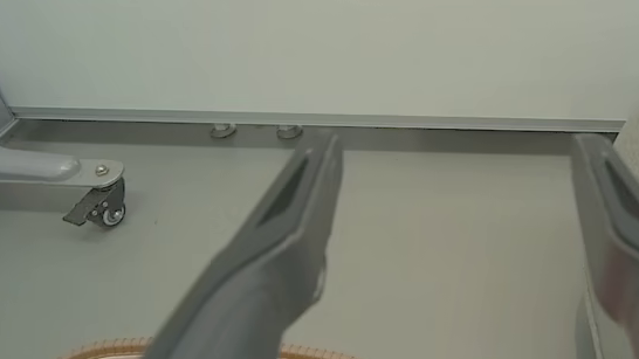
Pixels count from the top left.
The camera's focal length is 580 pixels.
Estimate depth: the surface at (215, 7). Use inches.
28.3 inches, roughly.
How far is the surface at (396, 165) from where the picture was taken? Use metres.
Looks like 0.813 metres.
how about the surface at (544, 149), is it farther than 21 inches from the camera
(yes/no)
yes
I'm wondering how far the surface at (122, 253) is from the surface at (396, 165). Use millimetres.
I'd say 362 millimetres.
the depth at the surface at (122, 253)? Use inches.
Approximately 30.6 inches.
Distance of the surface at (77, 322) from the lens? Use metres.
The depth is 0.709 metres.
